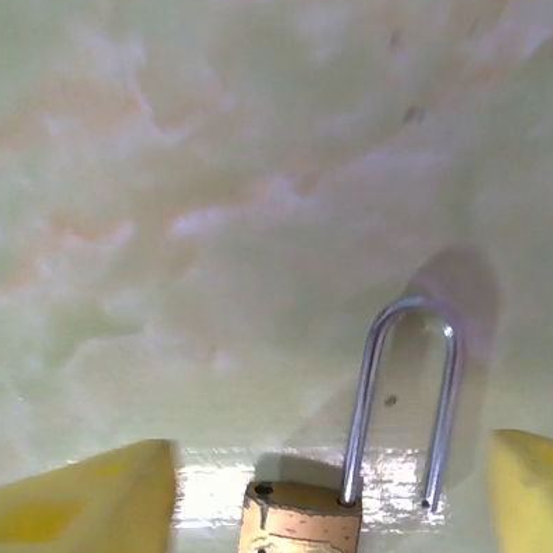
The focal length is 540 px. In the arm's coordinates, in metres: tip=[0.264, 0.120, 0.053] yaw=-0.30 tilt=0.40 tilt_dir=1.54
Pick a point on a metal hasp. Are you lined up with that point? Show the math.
Metal hasp: at (438, 456)
Going straight down, the gripper lands at: (352, 381)
Error right in the picture ~ 0.022 m
Error up in the picture ~ -0.019 m
Picture right, in the arm's axes = (cos(yaw), sin(yaw)) = (cos(-0.30), sin(-0.30)) = (0.955, -0.296)
Picture up, in the arm's axes = (-sin(yaw), cos(yaw)) = (0.296, 0.955)
Move = error right * picture right + error up * picture up = 0.022 * (0.955, -0.296) + (-0.019) * (0.296, 0.955) = (0.015, -0.025) m
New position = tip + move = (0.264, 0.120) + (0.015, -0.025) = (0.279, 0.095) m
Length of the move = sqrt(0.015**2 + (-0.025)**2) = 0.029 m
Lined up (within 0.02 m)? 0.029 >= 0.02, so no
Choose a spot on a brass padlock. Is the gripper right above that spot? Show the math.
Brass padlock: at (298, 536)
Going straight down, the gripper lands at: (352, 381)
Error right in the picture ~ -0.013 m
Error up in the picture ~ -0.035 m
Picture right, in the arm's axes = (cos(yaw), sin(yaw)) = (cos(-0.30), sin(-0.30)) = (0.955, -0.296)
Picture up, in the arm's axes = (-sin(yaw), cos(yaw)) = (0.296, 0.955)
Move = error right * picture right + error up * picture up = -0.013 * (0.955, -0.296) + (-0.035) * (0.296, 0.955) = (-0.023, -0.030) m
New position = tip + move = (0.264, 0.120) + (-0.023, -0.030) = (0.241, 0.090) m
Length of the move = sqrt((-0.023)**2 + (-0.030)**2) = 0.038 m
Lined up (within 0.02 m)? 0.038 >= 0.02, so no
